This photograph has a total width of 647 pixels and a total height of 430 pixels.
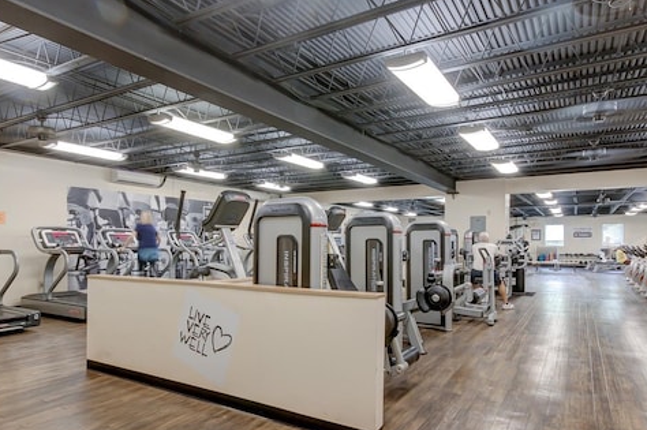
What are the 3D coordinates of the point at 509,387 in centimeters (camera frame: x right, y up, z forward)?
(161, -149, 344)

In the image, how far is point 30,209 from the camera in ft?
26.4

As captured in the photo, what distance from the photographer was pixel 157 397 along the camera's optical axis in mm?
3193

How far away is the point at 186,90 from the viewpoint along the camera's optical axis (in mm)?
4192

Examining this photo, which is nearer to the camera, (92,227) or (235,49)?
(235,49)

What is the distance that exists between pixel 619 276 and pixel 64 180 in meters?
18.2

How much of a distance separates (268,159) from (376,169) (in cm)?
287

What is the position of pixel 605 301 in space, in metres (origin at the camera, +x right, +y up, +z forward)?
(6.07, -1.86, 8.60)

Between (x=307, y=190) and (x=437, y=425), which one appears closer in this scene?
(x=437, y=425)

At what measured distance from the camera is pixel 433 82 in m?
4.08

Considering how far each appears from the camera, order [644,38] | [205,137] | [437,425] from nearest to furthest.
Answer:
[437,425]
[644,38]
[205,137]

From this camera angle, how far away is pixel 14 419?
280 cm

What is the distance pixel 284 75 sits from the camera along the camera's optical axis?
475 centimetres

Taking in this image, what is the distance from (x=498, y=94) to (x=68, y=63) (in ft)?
16.9

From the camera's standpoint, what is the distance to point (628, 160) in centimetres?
904

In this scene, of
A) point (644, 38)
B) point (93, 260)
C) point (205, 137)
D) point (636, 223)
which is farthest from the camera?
point (636, 223)

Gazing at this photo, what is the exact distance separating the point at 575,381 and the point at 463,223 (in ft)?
26.5

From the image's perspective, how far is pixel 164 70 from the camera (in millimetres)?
3728

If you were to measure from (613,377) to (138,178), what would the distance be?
985 centimetres

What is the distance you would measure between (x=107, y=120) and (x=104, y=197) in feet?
11.8

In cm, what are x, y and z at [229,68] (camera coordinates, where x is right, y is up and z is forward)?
(-98, 153, 439)

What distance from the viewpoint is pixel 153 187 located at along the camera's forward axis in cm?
1053

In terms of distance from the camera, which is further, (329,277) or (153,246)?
(153,246)
